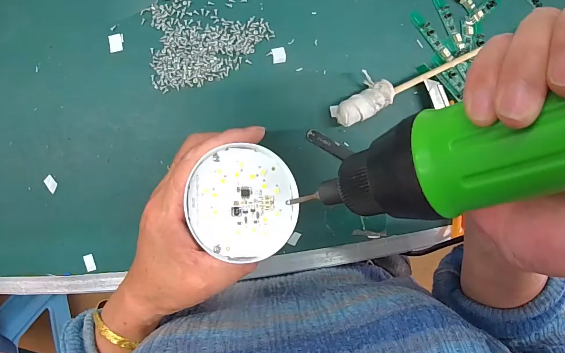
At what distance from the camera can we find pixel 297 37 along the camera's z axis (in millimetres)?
296

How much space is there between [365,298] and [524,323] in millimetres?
123

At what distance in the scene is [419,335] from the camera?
188 mm

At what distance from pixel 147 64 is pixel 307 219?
193 millimetres

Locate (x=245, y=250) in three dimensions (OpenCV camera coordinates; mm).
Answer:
(-22, 43, 204)

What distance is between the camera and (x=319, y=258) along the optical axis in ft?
1.049

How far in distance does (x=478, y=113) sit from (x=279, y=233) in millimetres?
141

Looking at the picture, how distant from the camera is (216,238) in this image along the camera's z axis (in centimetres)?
19.9

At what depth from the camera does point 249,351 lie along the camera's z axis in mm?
192

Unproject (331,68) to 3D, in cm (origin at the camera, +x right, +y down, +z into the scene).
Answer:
(4.2, -9.5, 30.4)

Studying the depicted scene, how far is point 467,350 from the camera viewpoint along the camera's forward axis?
7.07 inches

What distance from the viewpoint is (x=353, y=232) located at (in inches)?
12.82

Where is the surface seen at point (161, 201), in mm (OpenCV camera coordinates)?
(-72, 15, 205)

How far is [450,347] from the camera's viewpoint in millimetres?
179

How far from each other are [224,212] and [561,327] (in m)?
0.263

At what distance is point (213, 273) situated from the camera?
0.212 metres

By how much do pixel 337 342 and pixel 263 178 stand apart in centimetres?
10.8
